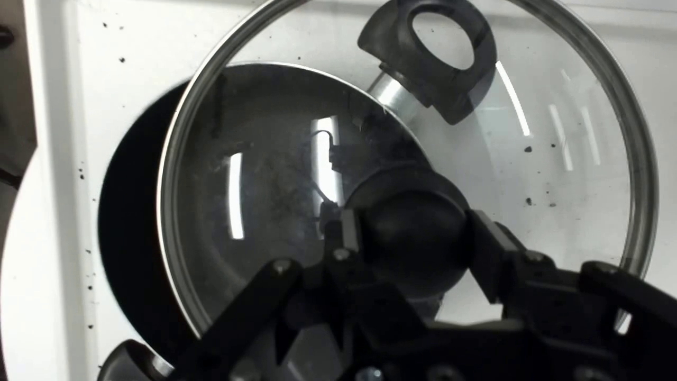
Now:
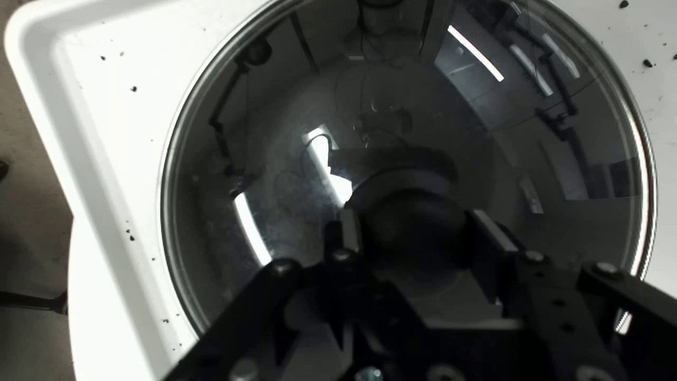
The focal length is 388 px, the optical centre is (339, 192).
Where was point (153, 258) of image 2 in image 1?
[94, 199]
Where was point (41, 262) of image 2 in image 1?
[16, 138]
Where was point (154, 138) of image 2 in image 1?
[126, 106]
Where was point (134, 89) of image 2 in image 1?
[122, 60]
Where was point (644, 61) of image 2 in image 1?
[531, 196]
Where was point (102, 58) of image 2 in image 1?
[104, 25]
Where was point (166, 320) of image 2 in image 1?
[88, 251]
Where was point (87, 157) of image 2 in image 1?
[65, 100]
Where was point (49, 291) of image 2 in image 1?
[15, 167]
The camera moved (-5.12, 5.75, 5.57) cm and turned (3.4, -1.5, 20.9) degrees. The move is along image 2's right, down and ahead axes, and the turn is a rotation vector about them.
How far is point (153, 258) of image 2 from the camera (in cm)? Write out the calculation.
In image 1: (94, 199)
Lens distortion: small
Corrected for the turn = (94, 199) rotated by (-3.4, 1.5, -20.9) degrees = (128, 306)
Disparity in y = 306 − 258 = 48 px
Pixels from centre = 306 − 192 = 114 px
Depth = (focal length × move down − pixels from centre × move ahead) / disparity = (388 × 5.75 − 114 × 5.57) / 48 = (2231 − 634.98) / 48 = 1596.02 / 48 = 33.3 cm
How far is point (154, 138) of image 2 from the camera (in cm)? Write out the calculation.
In image 1: (126, 106)
Lens distortion: small
Corrected for the turn = (126, 106) rotated by (-3.4, 1.5, -20.9) degrees = (128, 208)
Disparity in y = 208 − 138 = 70 px
Pixels from centre = 208 − 192 = 16 px
Depth = (focal length × move down − pixels from centre × move ahead) / disparity = (388 × 5.75 − 16 × 5.57) / 70 = (2231 − 89.12) / 70 = 2141.88 / 70 = 30.6 cm
